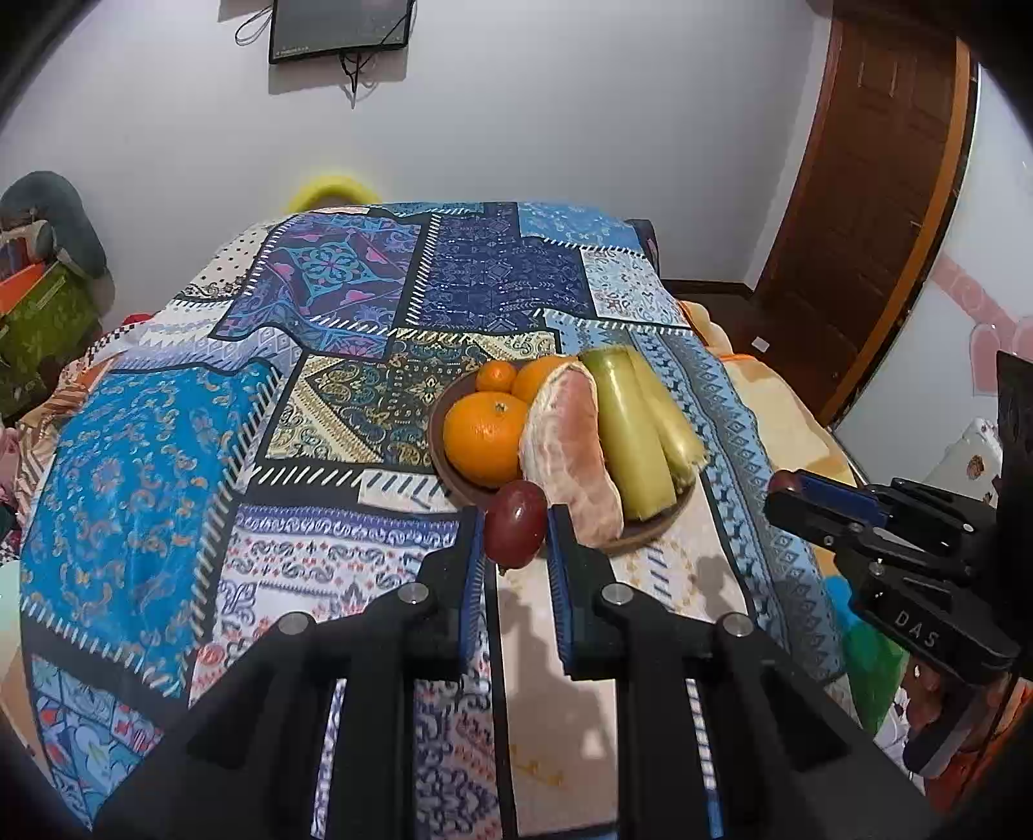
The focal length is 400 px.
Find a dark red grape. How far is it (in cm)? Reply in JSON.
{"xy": [514, 517], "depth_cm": 11.5}
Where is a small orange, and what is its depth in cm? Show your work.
Pixel: (482, 430)
Edge pixels: (478, 483), (488, 391)
Size in pixels = √((488 - 478)² + (483 - 391)²) = 93 px
Real size ≈ 5.5 cm
Depth = focal length · real size / size in pixels = 400 · 5.5 / 93 = 23.7 cm
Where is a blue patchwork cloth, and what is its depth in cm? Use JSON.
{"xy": [188, 412], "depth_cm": 22.6}
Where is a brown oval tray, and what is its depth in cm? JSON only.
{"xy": [636, 535], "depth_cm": 21.3}
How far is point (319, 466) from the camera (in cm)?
23.9
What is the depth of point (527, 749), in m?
0.141
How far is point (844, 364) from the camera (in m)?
1.382
